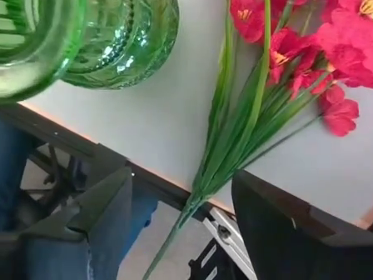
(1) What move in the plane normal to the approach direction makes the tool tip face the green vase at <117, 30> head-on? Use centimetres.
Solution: Left: 2.6 cm and up: 5.6 cm.
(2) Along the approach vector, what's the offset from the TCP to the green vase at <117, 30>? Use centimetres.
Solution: Approx. 1.0 cm.
